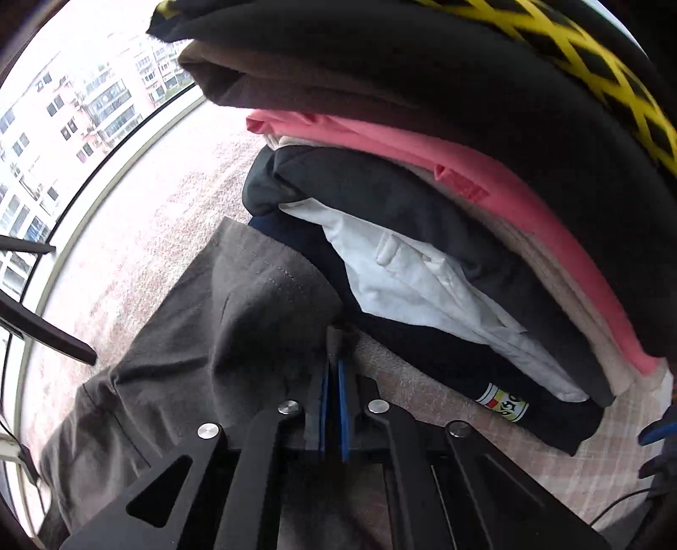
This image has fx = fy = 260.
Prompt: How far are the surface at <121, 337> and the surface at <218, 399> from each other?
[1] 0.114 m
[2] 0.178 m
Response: [1]

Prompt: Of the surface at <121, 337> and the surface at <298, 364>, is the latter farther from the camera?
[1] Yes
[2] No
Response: [2]

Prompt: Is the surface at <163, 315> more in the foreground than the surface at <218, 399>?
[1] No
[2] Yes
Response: [1]

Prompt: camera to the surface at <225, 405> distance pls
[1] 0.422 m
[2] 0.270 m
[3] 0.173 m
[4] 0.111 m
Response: [4]

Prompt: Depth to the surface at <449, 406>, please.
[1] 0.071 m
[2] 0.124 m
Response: [2]

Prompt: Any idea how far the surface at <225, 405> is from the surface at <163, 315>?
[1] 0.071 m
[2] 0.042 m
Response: [1]

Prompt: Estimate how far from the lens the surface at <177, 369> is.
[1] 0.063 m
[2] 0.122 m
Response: [2]

